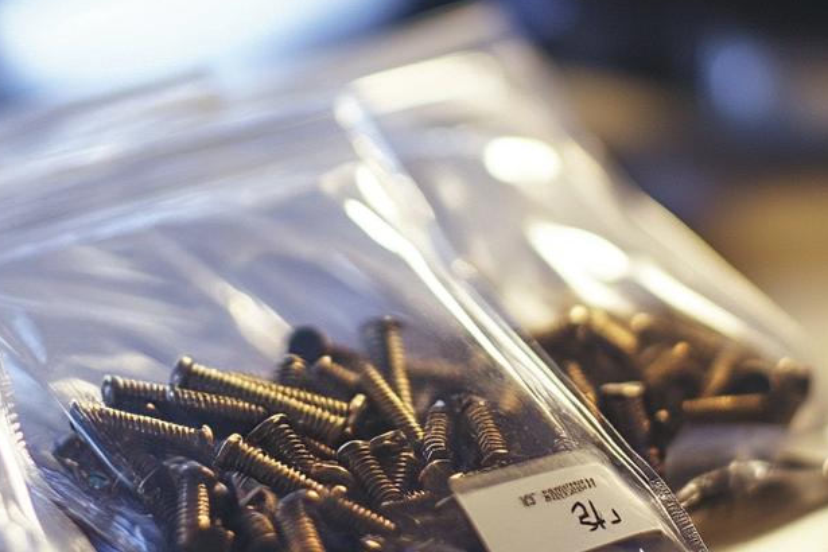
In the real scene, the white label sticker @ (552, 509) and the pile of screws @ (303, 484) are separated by 0.034 metres, point to point.
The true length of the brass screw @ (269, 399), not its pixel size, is 0.026 metres.
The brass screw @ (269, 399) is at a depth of 0.277 metres.
